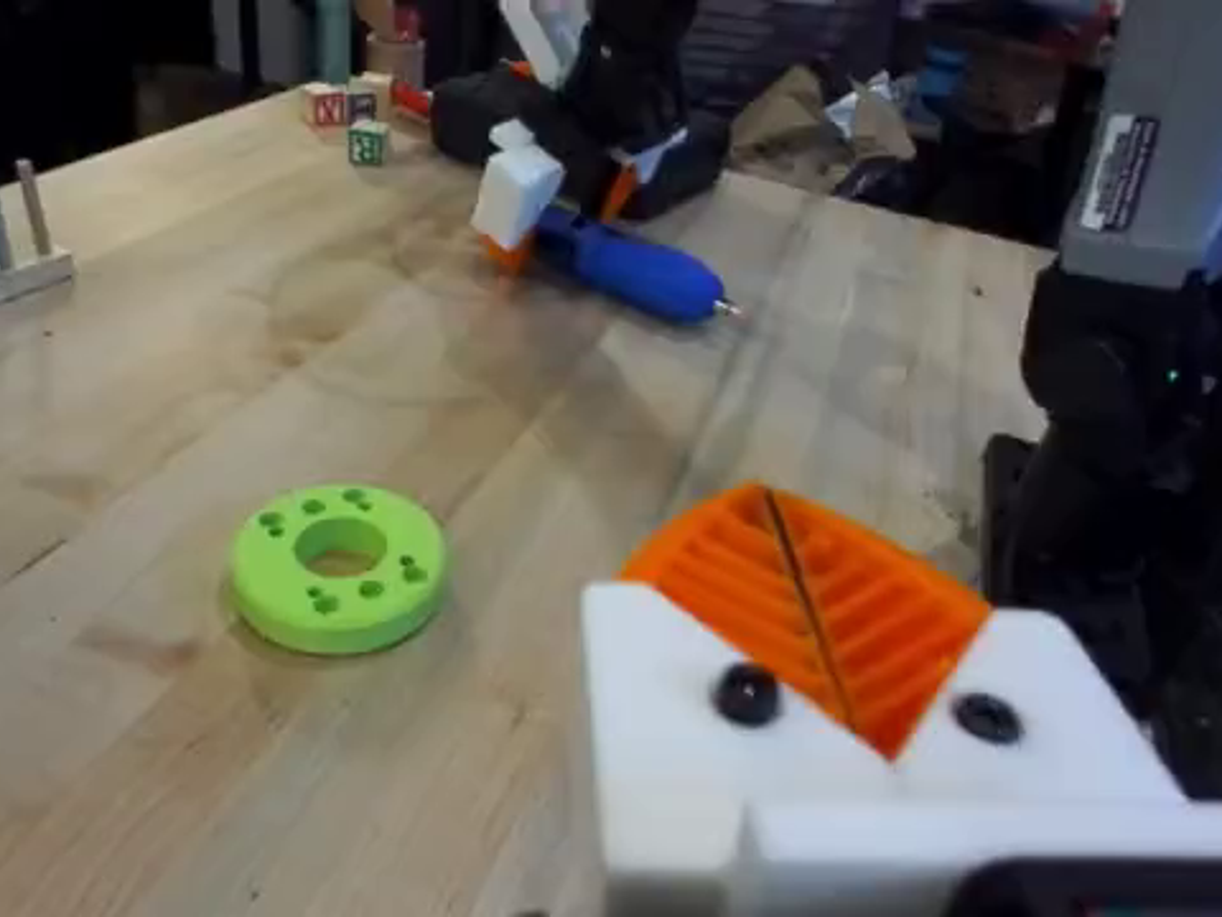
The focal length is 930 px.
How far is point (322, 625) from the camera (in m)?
0.35
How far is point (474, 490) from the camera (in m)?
0.46
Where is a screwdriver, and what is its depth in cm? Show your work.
Location: (642, 271)
Edges: (623, 299), (652, 242)
Size in pixels = √((652 - 623)² + (299 - 242)²) = 64 px
True size ≈ 4.2 cm
Depth = focal length × true size / size in pixels = 930 × 4.2 / 64 = 61.0 cm
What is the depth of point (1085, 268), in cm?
39.4
